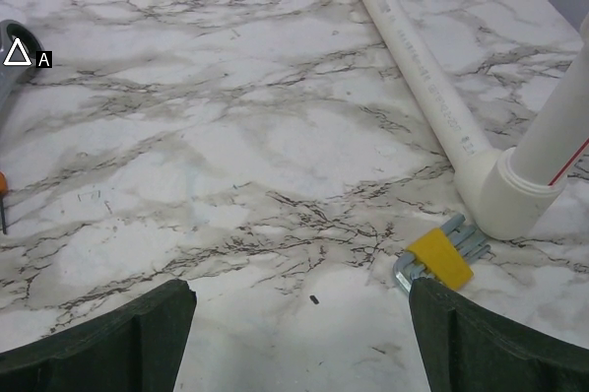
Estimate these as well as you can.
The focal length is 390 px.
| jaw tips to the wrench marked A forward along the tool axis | 205 mm |
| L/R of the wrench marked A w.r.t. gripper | Left |
